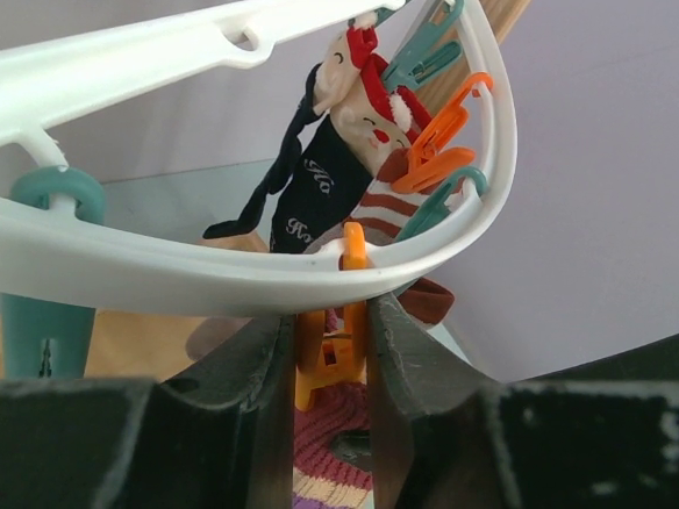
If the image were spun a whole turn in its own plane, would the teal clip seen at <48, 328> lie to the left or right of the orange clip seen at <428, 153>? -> left
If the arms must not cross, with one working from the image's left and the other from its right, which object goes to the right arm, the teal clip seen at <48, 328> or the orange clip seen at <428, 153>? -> the orange clip
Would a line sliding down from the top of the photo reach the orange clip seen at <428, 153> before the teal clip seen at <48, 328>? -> yes
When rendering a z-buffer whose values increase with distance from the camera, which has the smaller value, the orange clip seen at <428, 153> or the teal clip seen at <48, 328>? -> the teal clip
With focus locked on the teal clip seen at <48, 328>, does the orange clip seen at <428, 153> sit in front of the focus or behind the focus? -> behind the focus
